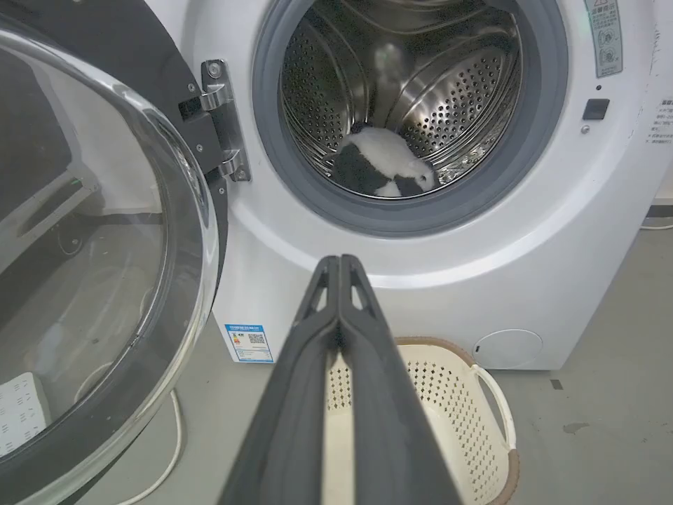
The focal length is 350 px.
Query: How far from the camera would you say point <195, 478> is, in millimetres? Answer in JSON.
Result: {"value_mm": 546}
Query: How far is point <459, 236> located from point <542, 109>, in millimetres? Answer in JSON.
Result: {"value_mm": 183}
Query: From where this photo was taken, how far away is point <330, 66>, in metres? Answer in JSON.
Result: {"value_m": 0.686}
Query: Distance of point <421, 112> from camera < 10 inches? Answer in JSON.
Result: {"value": false}
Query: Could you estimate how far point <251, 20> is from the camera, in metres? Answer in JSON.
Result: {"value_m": 0.337}
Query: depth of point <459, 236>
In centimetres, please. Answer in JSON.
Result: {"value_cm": 46.8}
